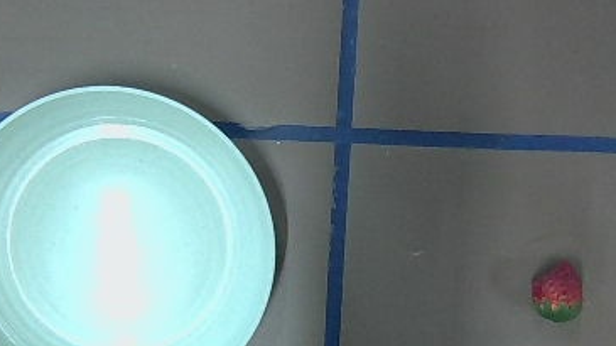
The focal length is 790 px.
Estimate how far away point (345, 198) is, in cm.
49.2
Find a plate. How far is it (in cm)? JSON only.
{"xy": [108, 245], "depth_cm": 48.6}
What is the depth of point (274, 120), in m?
0.48
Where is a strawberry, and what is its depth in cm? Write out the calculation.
Position in the image: (556, 287)
Endpoints: (547, 270), (571, 320)
Apparent size = √((571 − 547)² + (320 − 270)²) = 55 px
Physical size ≈ 3.4 cm
Depth = focal length × physical size / apparent size = 790 × 3.4 / 55 = 48.8 cm
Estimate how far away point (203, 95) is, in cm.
48.0
